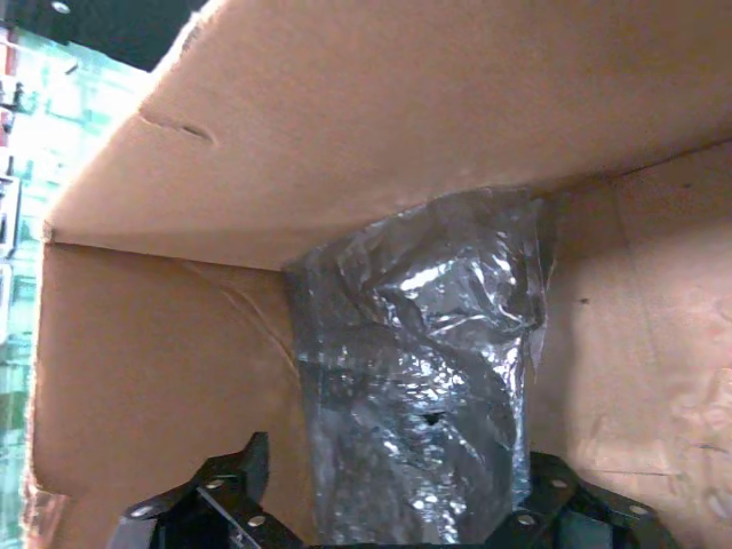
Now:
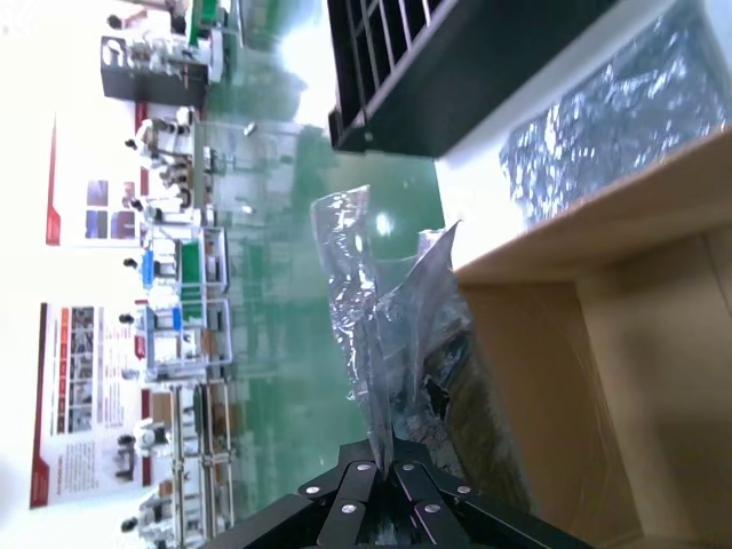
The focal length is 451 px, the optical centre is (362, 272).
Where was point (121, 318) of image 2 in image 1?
out of view
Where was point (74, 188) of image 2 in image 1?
out of view
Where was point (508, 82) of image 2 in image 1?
out of view
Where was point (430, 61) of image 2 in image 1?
out of view
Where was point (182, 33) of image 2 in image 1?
out of view
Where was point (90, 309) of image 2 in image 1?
out of view
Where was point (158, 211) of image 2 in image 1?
out of view
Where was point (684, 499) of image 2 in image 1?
out of view
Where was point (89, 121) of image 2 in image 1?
out of view
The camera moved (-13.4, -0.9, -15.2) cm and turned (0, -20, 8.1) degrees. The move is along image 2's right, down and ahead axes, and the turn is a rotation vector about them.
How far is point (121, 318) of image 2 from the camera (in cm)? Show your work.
In image 1: out of view, so can't triangulate
Depth ≈ 672.9 cm
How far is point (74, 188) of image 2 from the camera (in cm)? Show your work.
In image 1: out of view, so can't triangulate
Depth ≈ 698.4 cm
